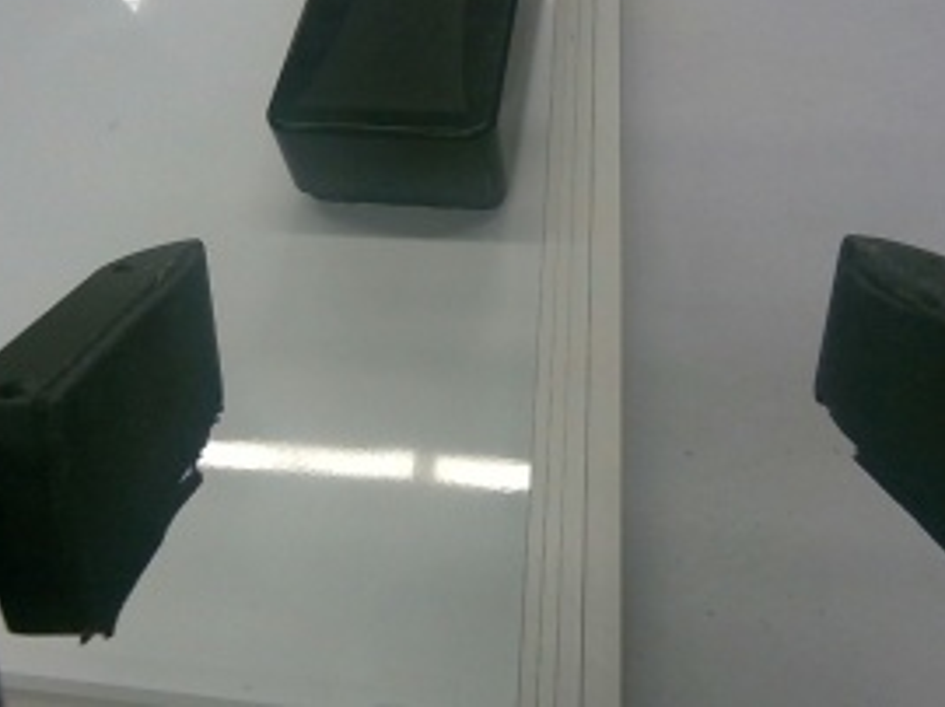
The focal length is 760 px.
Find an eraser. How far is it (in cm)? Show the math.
Pixel: (414, 26)
Edges: (298, 20), (510, 42)
Span in pixels = √((510 − 298)² + (42 − 20)²) = 213 px
True span ≈ 5.0 cm
Distance from the camera = focal length × true span / span in pixels = 760 × 5.0 / 213 = 17.8 cm
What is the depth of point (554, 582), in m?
0.138
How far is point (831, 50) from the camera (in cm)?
20.0
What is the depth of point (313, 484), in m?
0.154
